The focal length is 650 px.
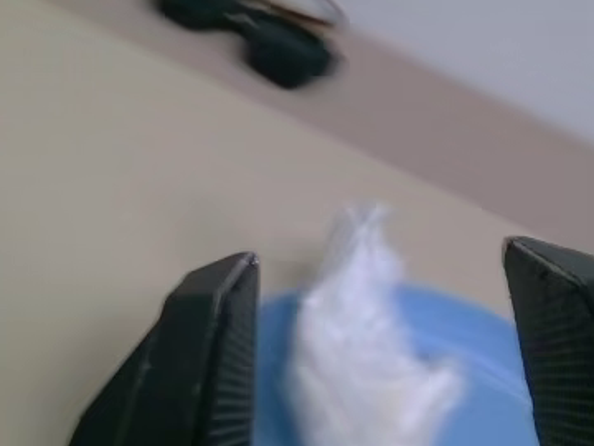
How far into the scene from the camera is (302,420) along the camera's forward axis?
20.7 centimetres

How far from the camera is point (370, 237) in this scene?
0.25 m

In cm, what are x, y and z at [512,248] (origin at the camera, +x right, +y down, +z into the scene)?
(3.2, 0.4, 9.7)

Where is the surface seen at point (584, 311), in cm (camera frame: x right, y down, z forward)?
(3.2, 1.0, 7.1)

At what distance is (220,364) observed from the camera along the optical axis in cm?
6.9

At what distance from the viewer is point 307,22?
55.4 centimetres

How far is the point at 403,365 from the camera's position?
0.771 ft

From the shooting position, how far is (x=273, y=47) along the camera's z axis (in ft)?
1.45

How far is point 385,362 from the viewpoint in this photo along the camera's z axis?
23.1 centimetres

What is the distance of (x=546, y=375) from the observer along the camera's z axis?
0.08 metres

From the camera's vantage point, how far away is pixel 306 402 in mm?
209

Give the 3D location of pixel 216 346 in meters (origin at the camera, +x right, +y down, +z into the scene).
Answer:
(-0.009, 0.013, 0.071)

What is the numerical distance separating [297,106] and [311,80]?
45mm
